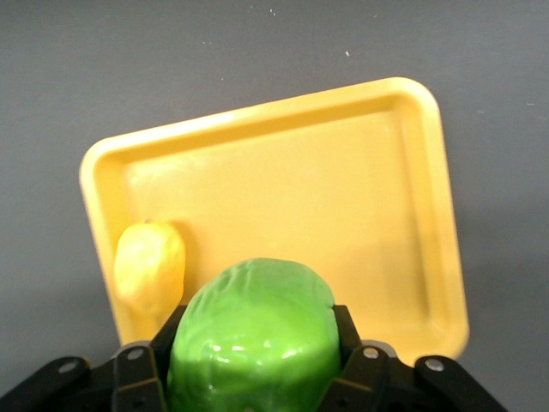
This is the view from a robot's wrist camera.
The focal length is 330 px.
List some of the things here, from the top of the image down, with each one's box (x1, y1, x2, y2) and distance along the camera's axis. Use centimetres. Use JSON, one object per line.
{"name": "yellow tray", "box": [81, 78, 468, 364], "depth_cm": 31.7}
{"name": "yellow lemon", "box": [114, 221, 185, 317], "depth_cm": 28.4}

